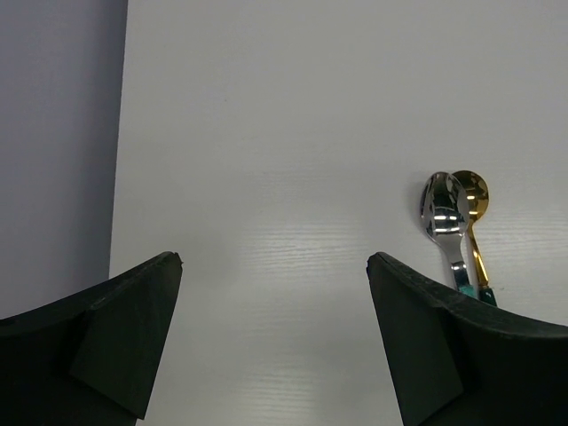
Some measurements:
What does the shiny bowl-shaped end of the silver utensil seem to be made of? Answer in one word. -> Metal
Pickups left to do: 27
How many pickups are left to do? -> 27 pickups
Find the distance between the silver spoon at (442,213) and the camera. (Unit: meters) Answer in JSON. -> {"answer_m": 0.286}
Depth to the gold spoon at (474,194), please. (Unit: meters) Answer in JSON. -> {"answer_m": 0.289}
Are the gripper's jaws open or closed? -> Open, with a wide gap
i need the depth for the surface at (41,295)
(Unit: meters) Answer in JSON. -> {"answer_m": 0.348}
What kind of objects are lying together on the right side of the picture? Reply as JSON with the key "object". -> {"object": "spoons"}
